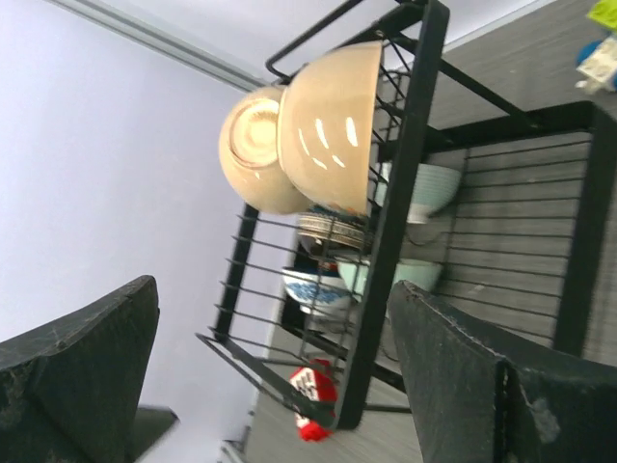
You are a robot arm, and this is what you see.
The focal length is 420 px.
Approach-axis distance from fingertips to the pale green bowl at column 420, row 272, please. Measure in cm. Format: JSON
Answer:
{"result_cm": 17.0}
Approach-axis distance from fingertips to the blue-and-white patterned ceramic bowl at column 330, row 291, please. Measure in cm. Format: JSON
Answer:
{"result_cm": 20.9}
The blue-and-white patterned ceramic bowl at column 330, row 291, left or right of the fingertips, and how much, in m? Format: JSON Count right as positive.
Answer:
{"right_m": 0.067}
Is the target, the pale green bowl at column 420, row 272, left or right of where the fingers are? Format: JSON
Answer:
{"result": "right"}
